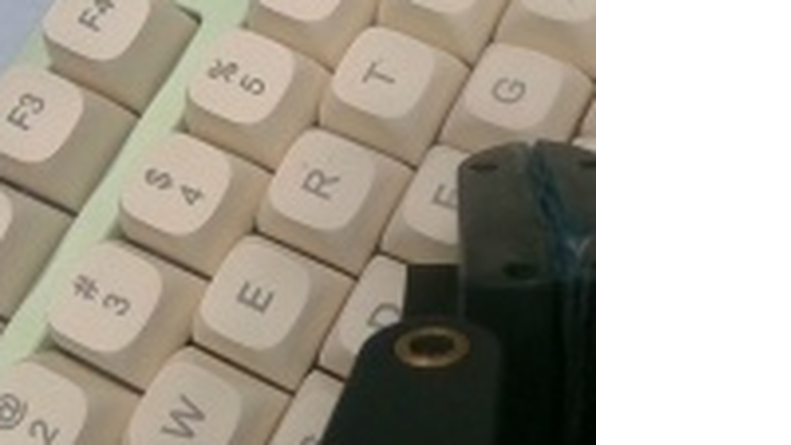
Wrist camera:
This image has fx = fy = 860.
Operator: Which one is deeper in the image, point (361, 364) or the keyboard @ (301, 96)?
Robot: the keyboard @ (301, 96)
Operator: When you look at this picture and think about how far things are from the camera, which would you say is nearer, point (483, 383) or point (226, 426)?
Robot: point (483, 383)
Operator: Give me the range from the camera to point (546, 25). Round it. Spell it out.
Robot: five inches
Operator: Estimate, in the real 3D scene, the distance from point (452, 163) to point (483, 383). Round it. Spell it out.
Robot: two inches
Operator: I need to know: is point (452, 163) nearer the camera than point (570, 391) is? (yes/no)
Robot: no
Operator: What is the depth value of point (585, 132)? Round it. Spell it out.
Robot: five inches
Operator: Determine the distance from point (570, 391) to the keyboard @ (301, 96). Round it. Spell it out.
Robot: three inches
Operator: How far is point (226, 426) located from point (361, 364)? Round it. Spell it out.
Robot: two inches
